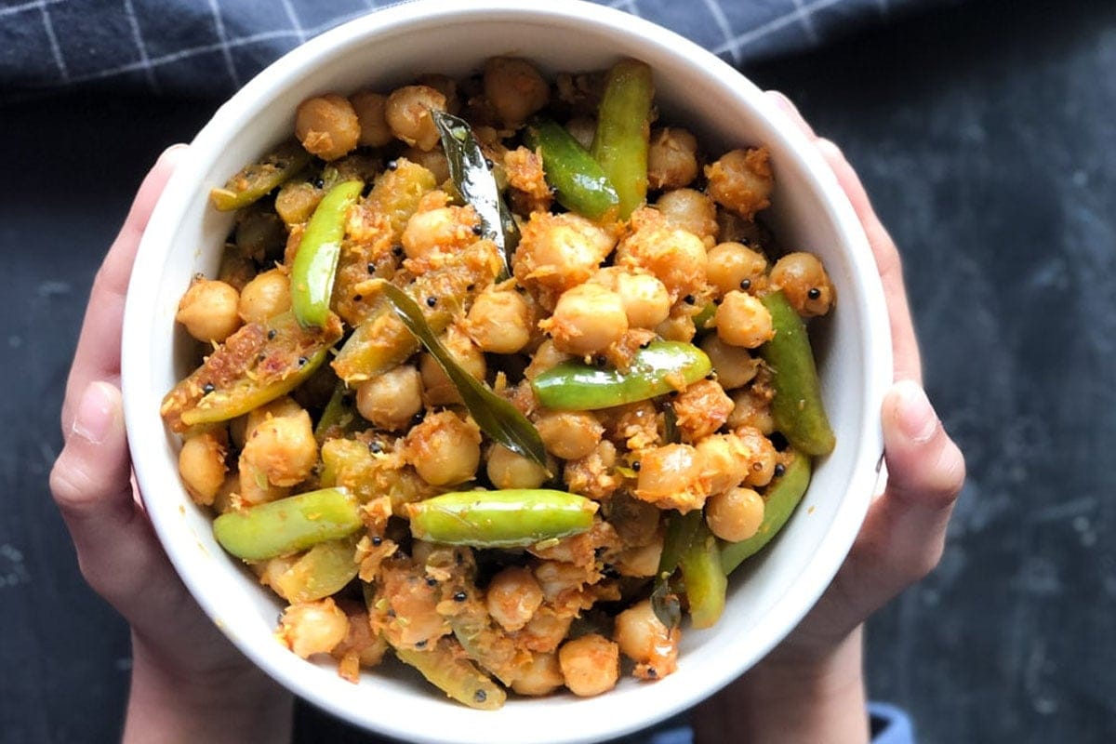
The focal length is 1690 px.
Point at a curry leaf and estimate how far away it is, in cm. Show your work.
Pixel: (470, 387)
Endpoints: (380, 285), (543, 468)
Span in pixels = sqrt((543 - 380)**2 + (468 - 285)**2) = 245 px
True span ~ 5.1 cm
Distance from the camera = focal length * true span / span in pixels = 1690 * 5.1 / 245 = 35.2 cm
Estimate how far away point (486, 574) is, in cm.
37.5
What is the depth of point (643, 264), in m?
0.360
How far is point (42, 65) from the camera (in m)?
0.489
